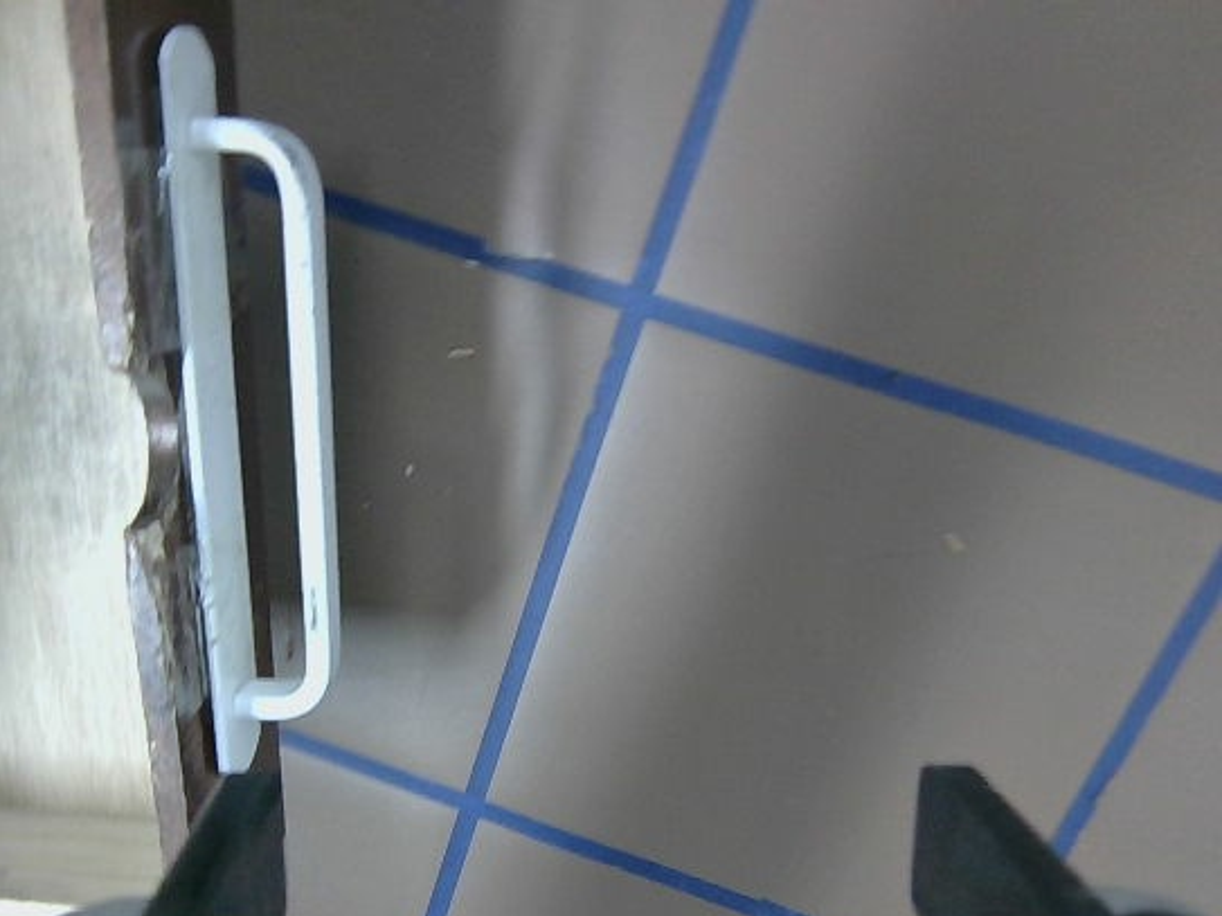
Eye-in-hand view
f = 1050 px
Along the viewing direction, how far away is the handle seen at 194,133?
26.0 centimetres
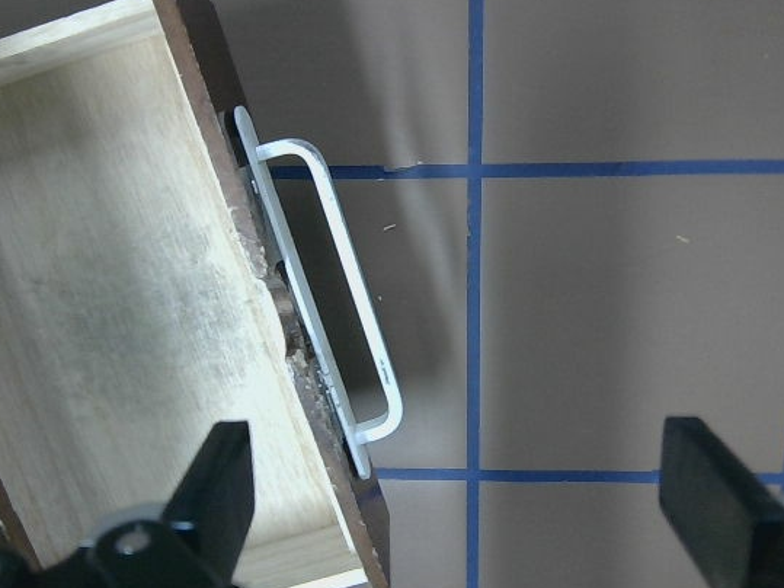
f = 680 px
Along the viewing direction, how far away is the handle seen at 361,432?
36.3 centimetres
